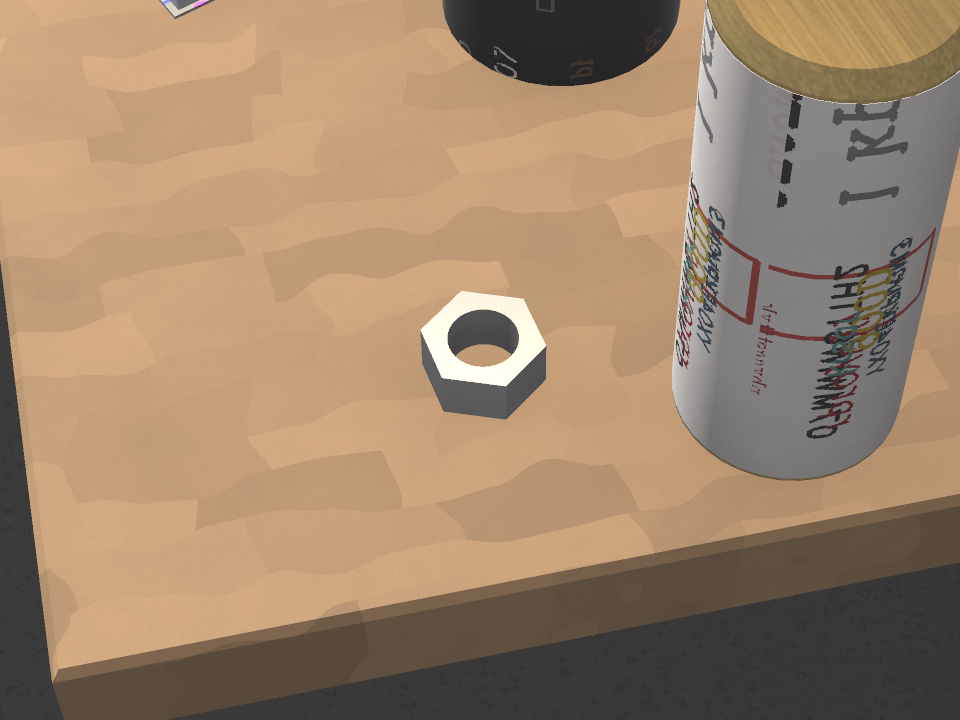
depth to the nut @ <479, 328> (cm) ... 55.0
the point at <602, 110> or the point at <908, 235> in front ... point at <908, 235>
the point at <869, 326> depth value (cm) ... 48.3
